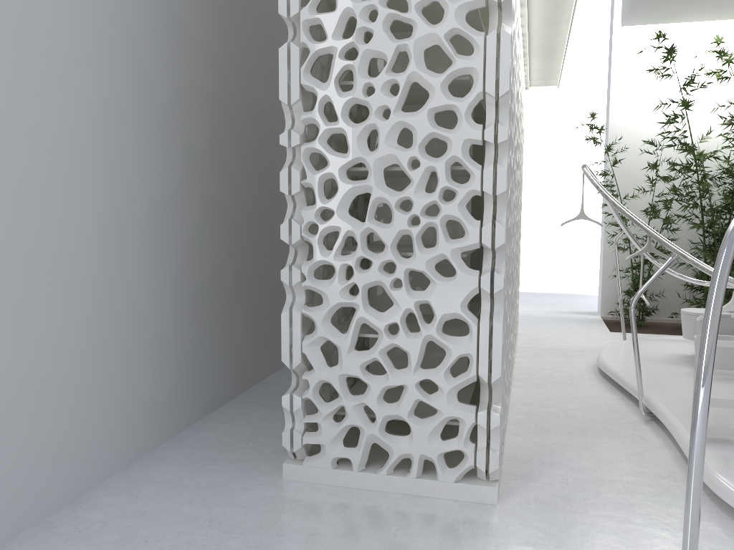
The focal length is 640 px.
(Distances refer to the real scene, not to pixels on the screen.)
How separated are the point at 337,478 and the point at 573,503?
1.33 m

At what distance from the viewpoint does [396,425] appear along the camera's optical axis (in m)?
4.47

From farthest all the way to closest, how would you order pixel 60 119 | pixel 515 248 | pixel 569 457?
pixel 515 248, pixel 569 457, pixel 60 119

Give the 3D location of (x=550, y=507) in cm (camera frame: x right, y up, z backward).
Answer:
(100, -127, -346)

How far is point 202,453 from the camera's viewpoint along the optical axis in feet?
13.7

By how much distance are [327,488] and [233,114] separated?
311 cm

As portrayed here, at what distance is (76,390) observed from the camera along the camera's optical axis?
351cm

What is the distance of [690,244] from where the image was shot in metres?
9.23

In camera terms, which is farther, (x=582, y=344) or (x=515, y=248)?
(x=582, y=344)

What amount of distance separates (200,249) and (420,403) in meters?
2.03

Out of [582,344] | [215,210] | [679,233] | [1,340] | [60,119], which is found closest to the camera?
[1,340]

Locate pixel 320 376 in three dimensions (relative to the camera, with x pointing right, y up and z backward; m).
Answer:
(-0.27, -0.58, -3.66)

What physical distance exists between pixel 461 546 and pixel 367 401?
0.93m

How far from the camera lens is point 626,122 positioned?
929cm

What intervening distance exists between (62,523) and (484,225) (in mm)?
2669

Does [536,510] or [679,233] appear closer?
[536,510]

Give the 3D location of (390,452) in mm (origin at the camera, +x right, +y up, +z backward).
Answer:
(133, -1020, -3638)

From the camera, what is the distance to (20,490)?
3.14 m

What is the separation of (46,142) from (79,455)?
5.61 ft

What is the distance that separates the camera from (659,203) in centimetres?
928

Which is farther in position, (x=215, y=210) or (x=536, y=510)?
(x=215, y=210)

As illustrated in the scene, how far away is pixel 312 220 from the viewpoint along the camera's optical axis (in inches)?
141

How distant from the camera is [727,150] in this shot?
8.99m
